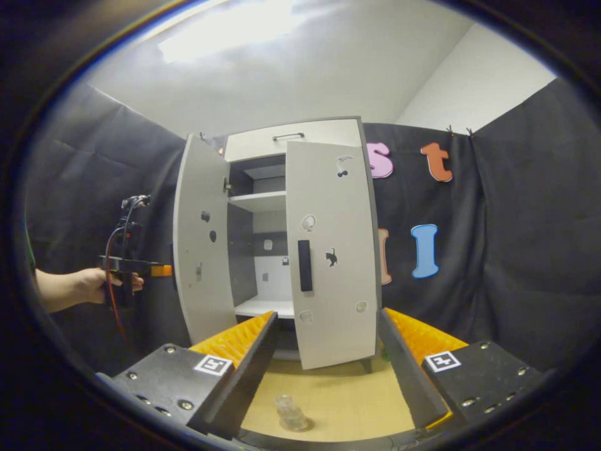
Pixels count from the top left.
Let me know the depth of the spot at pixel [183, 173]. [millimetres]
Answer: 419
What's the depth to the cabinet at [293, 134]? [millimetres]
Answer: 653
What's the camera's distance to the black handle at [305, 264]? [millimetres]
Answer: 517
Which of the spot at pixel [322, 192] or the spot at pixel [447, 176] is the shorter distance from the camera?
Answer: spot at pixel [322, 192]
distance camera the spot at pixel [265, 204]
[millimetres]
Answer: 784
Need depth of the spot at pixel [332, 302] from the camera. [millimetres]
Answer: 530
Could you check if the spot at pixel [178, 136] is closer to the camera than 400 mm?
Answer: No.
